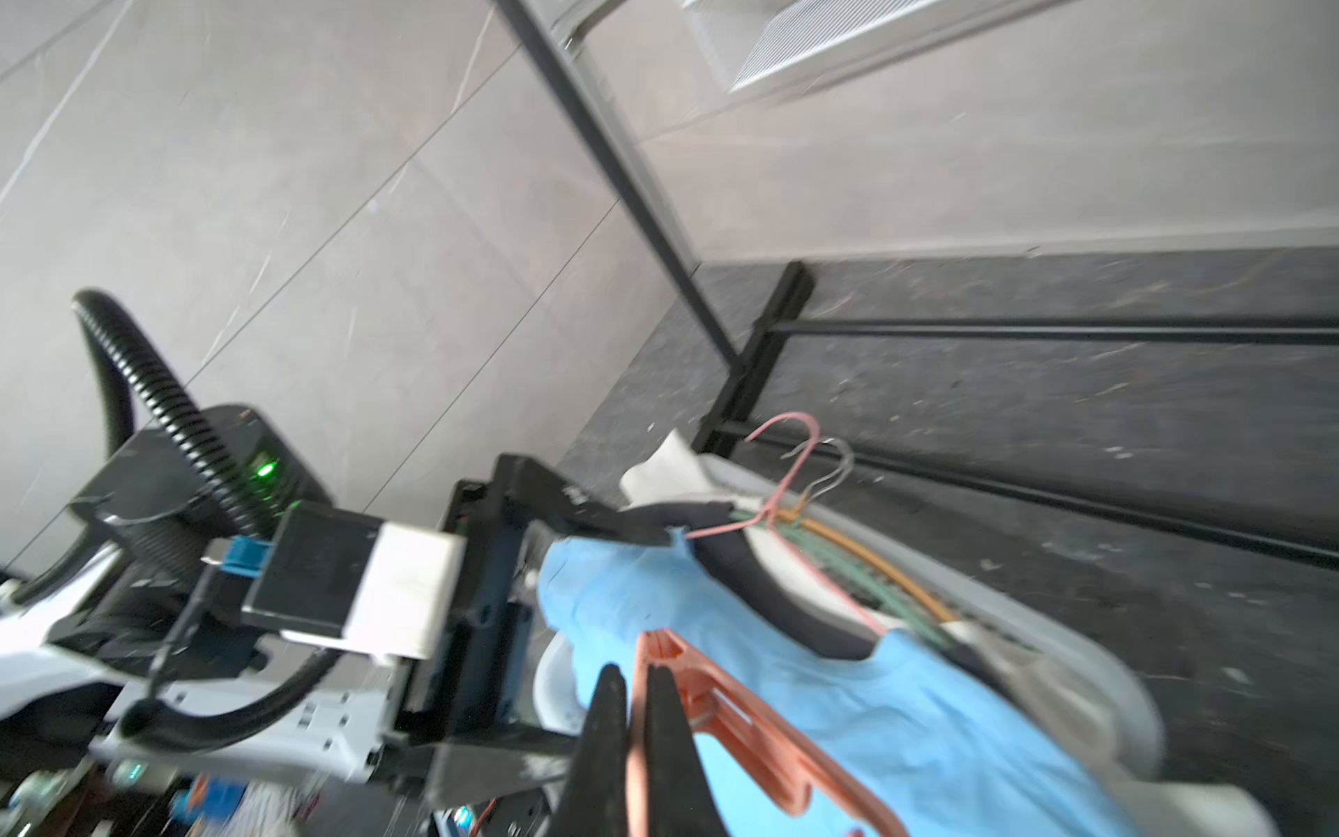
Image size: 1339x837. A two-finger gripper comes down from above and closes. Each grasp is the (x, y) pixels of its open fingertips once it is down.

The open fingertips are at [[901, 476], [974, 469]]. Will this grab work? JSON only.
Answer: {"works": false, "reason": "too_narrow"}

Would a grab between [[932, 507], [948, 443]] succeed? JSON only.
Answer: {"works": true}

